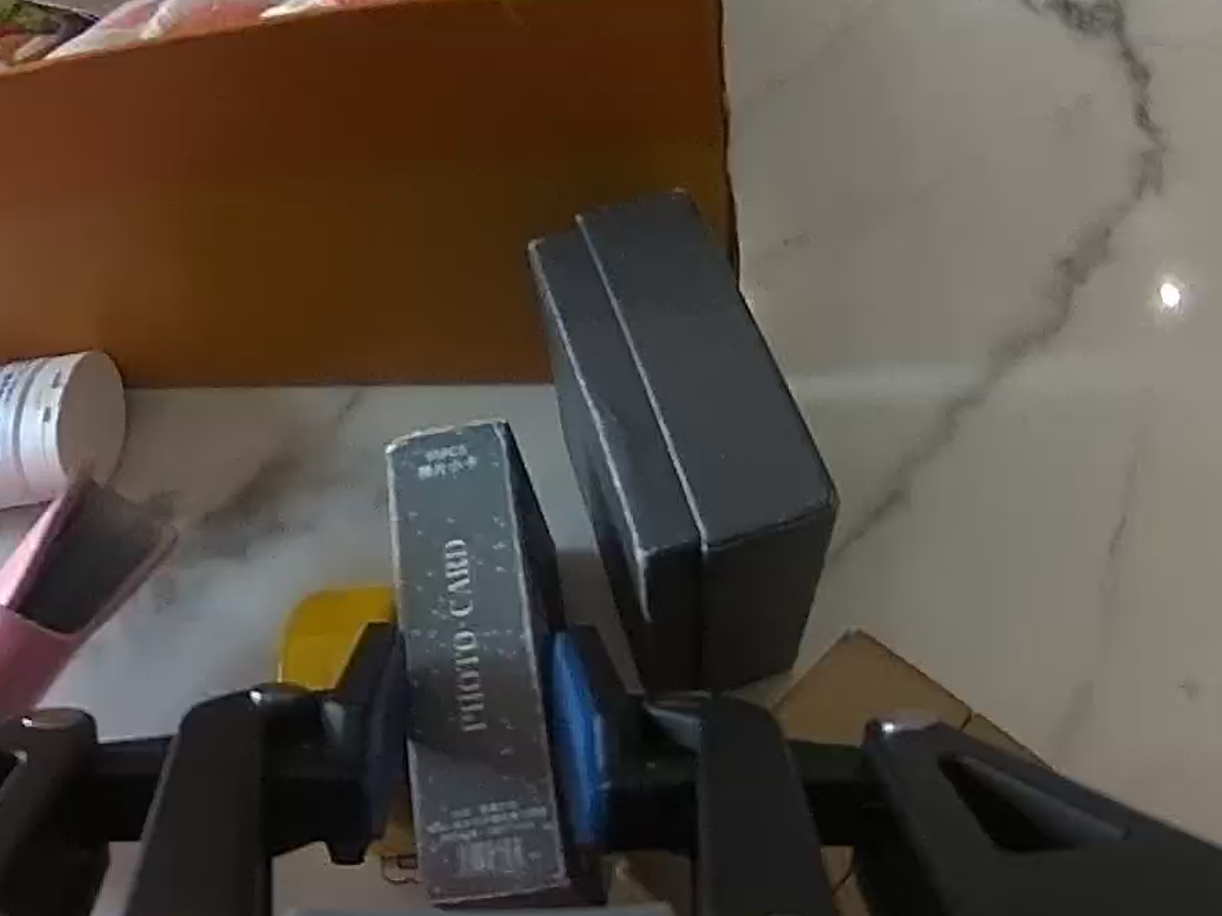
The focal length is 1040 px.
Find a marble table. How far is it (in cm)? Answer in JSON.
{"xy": [1123, 164], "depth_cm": 27.0}
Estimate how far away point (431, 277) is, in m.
0.235
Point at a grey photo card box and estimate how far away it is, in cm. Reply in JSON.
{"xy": [483, 647], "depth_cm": 15.2}
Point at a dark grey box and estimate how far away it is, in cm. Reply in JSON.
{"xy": [679, 442], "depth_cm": 16.3}
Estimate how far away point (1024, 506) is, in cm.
22.0
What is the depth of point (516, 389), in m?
0.267
